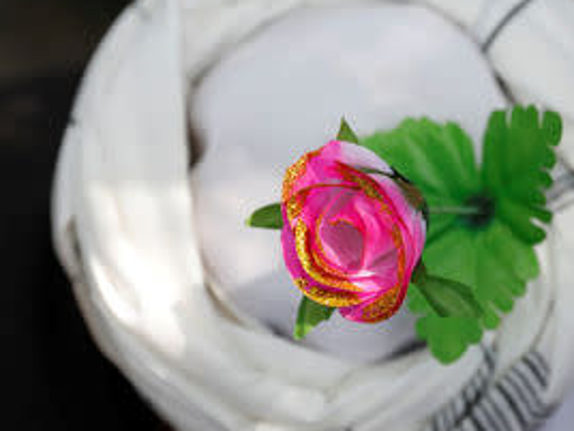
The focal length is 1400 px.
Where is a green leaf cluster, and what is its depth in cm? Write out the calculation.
Location: (476, 215)
Opposite edges: (459, 357), (493, 112)
Span in pixels = √((493 - 459)² + (357 - 112)²) = 247 px
Physical span ≈ 10.3 cm
Depth = focal length × physical span / span in pixels = 1400 × 10.3 / 247 = 58.4 cm
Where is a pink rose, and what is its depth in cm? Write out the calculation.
Location: (350, 230)
Opposite edges: (326, 144), (378, 320)
Span in pixels = √((378 - 326)² + (320 - 144)²) = 184 px
Physical span ≈ 6.3 cm
Depth = focal length × physical span / span in pixels = 1400 × 6.3 / 184 = 47.9 cm
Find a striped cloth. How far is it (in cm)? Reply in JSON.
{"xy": [281, 99], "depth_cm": 63.2}
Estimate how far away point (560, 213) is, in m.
0.65
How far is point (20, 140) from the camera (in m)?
0.86
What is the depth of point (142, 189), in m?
0.64
